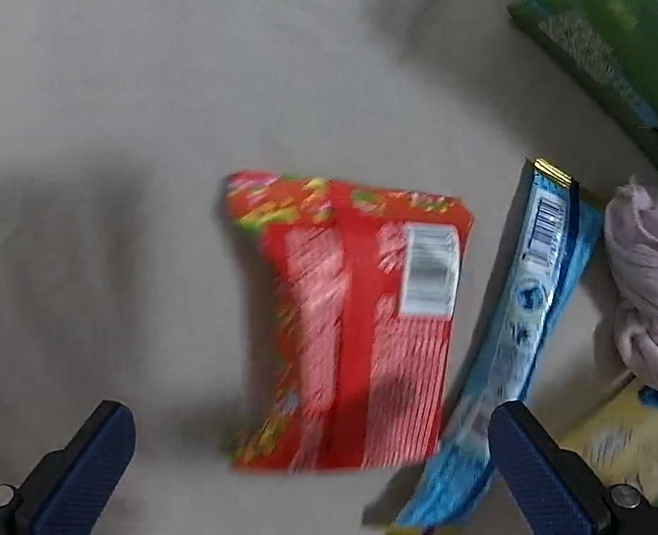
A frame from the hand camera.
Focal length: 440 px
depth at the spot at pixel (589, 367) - 0.150m
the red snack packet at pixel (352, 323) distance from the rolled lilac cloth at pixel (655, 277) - 0.124m
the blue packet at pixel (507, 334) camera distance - 0.136m
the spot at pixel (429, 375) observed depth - 0.130m
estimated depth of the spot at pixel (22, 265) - 0.108m
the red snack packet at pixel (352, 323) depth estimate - 0.122m
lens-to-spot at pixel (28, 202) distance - 0.106m
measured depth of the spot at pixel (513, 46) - 0.128m
